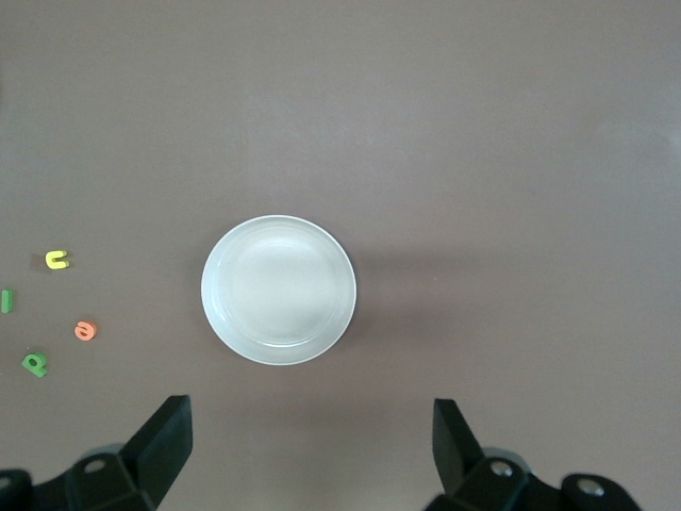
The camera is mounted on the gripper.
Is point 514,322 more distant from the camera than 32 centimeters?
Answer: Yep
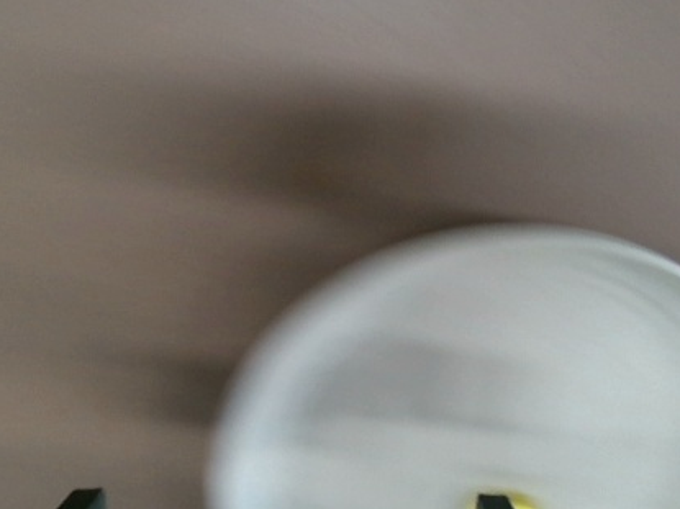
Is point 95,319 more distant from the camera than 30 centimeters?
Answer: Nope
